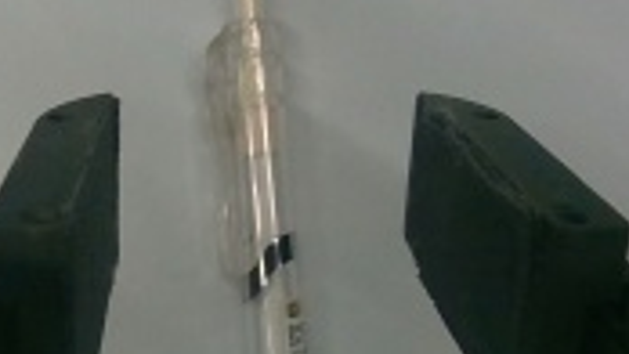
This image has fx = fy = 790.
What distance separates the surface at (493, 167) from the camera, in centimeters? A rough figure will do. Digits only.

9

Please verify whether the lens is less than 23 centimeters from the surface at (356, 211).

yes

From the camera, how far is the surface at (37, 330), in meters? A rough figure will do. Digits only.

0.07

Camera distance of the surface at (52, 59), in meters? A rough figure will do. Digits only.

0.16

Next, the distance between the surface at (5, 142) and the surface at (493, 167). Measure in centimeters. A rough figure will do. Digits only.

11

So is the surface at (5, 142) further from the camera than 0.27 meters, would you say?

no

